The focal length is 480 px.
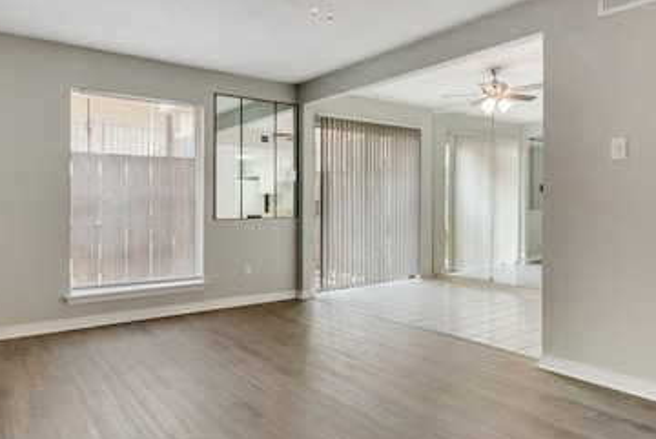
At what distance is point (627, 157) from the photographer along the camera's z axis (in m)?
2.97

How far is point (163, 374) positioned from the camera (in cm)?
328

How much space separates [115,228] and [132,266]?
423 mm

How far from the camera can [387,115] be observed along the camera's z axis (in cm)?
689

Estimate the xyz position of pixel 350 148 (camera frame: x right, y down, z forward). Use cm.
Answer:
(30, -99, 656)

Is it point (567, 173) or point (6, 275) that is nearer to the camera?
point (567, 173)

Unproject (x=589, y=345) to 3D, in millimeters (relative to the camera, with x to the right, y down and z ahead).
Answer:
(1687, 803, 3199)

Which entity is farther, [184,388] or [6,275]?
[6,275]

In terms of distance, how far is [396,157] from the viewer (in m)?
7.08

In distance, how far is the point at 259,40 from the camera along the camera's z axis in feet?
13.8

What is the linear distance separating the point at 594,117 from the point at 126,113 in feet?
13.6

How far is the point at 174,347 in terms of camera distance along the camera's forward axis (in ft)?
12.8

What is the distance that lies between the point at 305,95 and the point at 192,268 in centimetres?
242

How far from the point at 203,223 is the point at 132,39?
6.48ft

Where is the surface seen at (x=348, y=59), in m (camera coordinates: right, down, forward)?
(0.21, -1.64, 4.82)

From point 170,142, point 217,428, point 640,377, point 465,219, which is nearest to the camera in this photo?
point 217,428

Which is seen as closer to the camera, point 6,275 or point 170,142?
point 6,275

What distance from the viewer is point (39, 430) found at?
248 centimetres

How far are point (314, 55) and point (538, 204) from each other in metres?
3.54

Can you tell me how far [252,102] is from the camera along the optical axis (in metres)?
5.54

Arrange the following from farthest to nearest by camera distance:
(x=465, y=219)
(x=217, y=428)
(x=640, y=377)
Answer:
1. (x=465, y=219)
2. (x=640, y=377)
3. (x=217, y=428)

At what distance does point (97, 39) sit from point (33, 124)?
944mm

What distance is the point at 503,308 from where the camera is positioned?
5.34m
